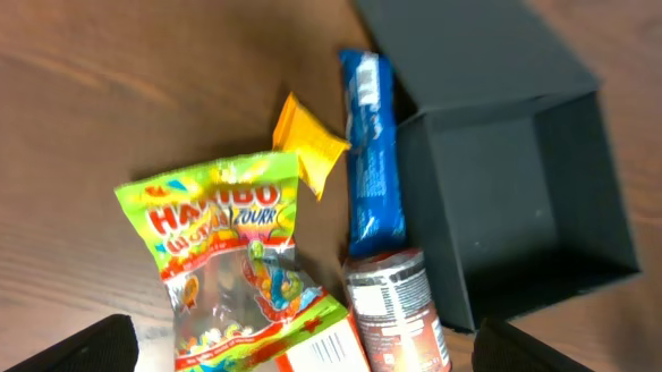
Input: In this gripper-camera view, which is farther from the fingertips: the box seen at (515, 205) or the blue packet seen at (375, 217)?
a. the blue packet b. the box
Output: b. the box
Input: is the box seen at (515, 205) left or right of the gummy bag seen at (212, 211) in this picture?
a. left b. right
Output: b. right
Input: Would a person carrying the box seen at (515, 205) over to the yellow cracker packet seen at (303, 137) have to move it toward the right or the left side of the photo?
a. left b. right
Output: a. left
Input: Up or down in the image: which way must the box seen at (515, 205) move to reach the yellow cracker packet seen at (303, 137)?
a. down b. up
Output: b. up
